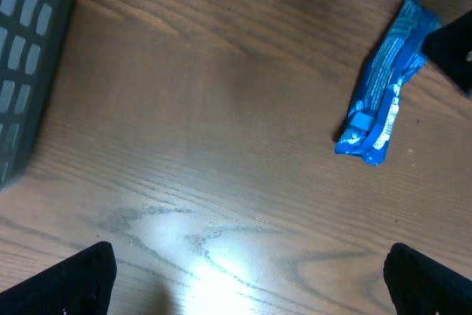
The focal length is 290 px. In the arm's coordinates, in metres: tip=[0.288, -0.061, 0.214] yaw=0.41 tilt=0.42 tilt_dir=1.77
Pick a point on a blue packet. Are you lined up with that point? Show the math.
Blue packet: at (399, 60)
Going straight down, the gripper lands at: (228, 178)
Gap right in the picture: about 0.175 m
Gap up in the picture: about 0.128 m
Picture right, in the arm's axes = (cos(yaw), sin(yaw)) = (cos(0.41), sin(0.41)) = (0.917, 0.399)
Picture up, in the arm's axes = (-sin(yaw), cos(yaw)) = (-0.399, 0.917)
Move = gap right * picture right + gap up * picture up = 0.175 * (0.917, 0.399) + 0.128 * (-0.399, 0.917) = (0.109, 0.187) m
Target = tip + move = (0.288, -0.061) + (0.109, 0.187) = (0.397, 0.126) m
Length of the move = sqrt(0.109^2 + 0.187^2) = 0.216 m
Lined up (within 0.02 m)? 0.216 >= 0.02, so no
